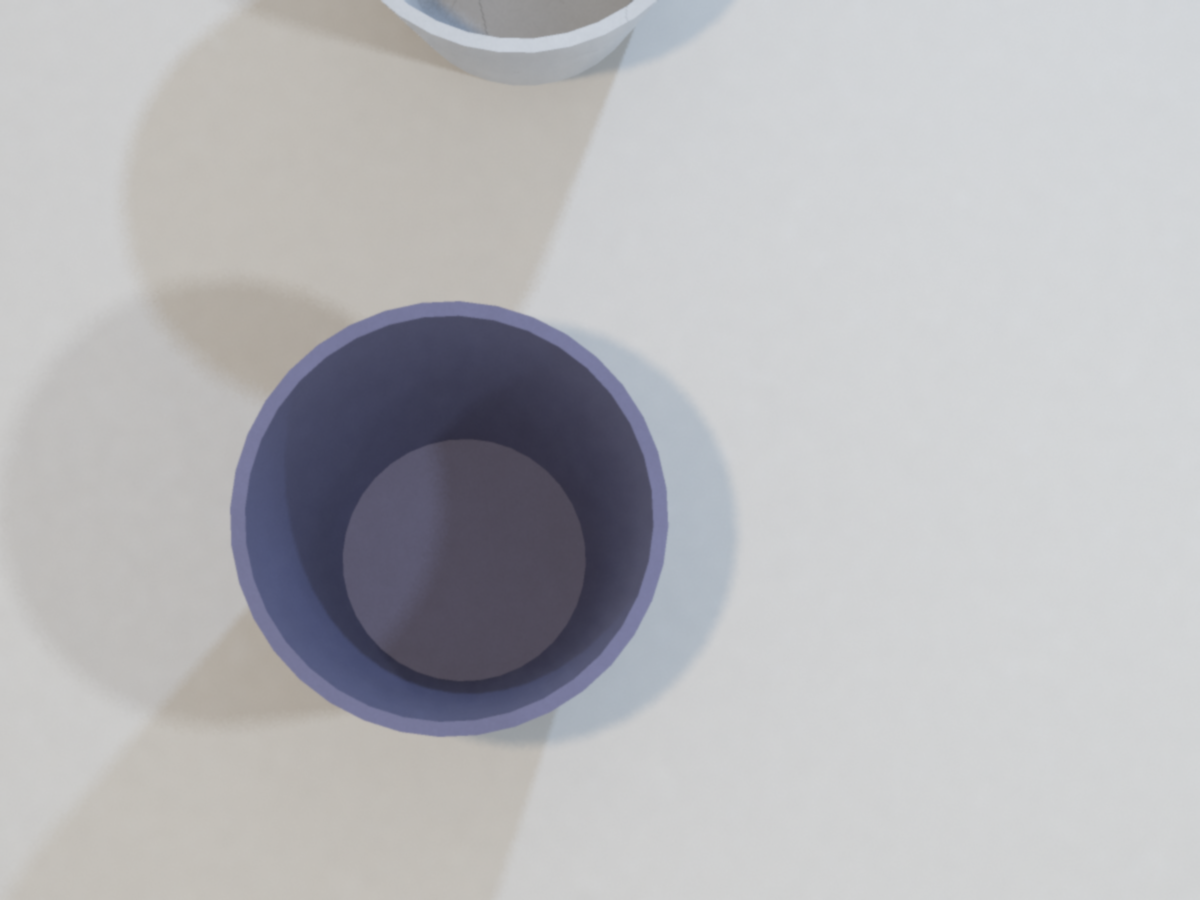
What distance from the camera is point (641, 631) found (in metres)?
0.736

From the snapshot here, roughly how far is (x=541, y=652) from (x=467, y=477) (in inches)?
1.72

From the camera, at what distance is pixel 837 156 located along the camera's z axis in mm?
751

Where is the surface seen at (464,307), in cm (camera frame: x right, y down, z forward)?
(-2.7, -2.9, 64.8)

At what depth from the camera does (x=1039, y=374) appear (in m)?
0.744

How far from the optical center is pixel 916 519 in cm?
74.0

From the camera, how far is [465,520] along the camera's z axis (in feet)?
2.411

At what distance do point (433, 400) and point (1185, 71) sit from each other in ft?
0.647

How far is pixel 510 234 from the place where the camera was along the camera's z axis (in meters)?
0.747

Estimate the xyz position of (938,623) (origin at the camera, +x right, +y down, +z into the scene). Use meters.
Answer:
(0.078, 0.040, 0.737)

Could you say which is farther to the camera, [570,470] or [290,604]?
[570,470]

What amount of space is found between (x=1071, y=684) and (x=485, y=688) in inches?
5.39

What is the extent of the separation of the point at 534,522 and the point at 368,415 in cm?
5.8

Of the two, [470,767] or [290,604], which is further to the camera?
[470,767]

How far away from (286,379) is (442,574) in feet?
0.331

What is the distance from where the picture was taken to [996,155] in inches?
29.56

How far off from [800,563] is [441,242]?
11.2 cm

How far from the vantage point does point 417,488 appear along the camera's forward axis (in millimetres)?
736

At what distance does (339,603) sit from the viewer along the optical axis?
0.718 metres

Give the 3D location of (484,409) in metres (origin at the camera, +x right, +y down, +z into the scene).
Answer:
(-0.026, -0.009, 0.712)
